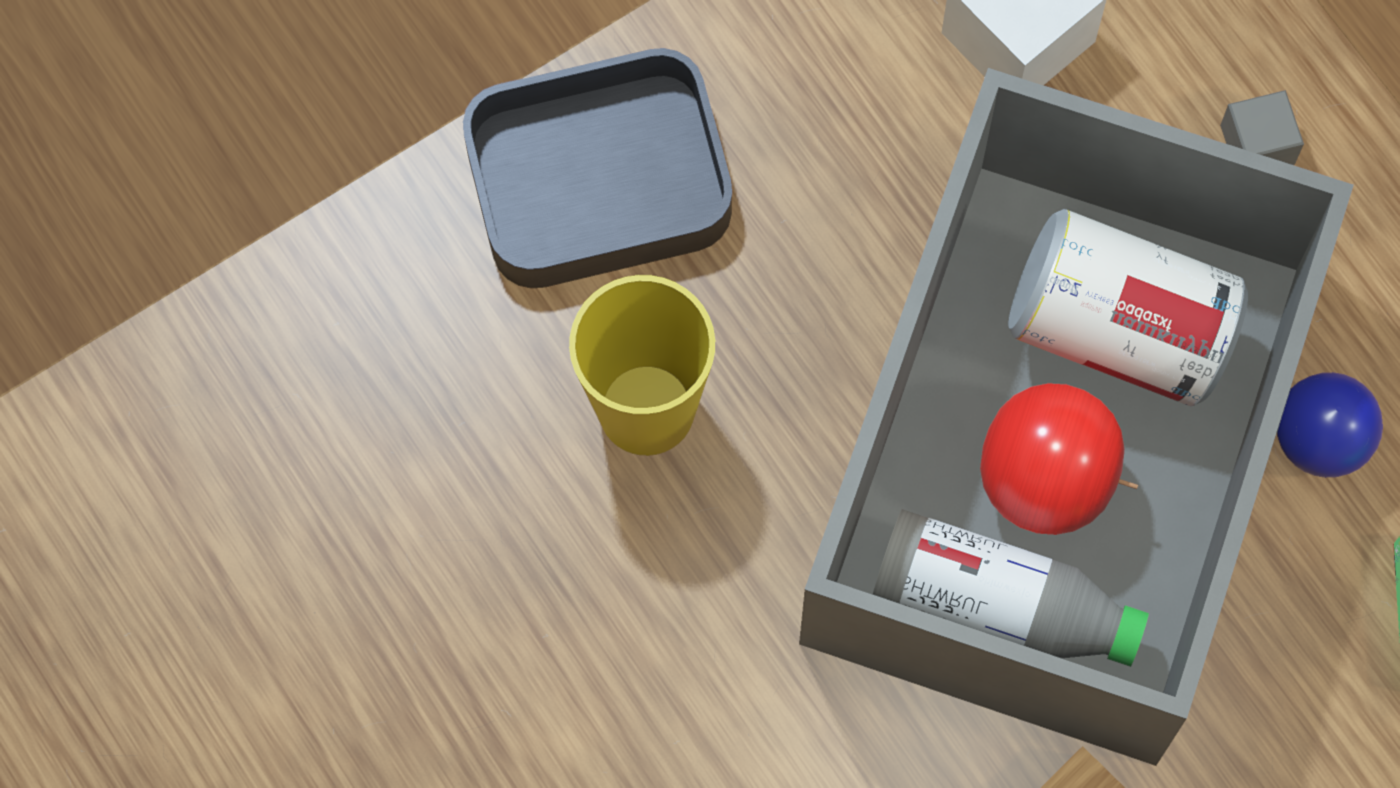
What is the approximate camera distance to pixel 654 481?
180.6 cm

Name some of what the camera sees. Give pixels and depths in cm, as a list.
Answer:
- bottle (1004, 592): 173.0 cm
- block (1264, 127): 183.1 cm

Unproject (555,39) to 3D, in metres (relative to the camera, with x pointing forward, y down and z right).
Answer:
(2.629, -0.281, -0.115)

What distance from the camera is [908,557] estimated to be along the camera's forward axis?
5.696 feet

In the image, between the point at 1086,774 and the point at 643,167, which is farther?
the point at 643,167

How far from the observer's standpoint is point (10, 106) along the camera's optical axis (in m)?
2.614

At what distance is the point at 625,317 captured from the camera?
1758 millimetres

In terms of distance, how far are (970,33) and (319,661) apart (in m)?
0.499

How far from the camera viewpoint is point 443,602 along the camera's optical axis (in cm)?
178.6

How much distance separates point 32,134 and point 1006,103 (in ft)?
3.575

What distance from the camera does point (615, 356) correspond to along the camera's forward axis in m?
1.795

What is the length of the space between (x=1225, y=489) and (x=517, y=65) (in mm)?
979

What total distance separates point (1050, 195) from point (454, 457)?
1.190 ft

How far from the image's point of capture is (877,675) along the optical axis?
1772 mm

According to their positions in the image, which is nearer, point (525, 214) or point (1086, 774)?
point (1086, 774)

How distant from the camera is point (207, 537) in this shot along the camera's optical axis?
1.797 m

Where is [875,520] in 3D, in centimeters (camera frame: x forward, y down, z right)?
(179.5, 6.8, 9.5)
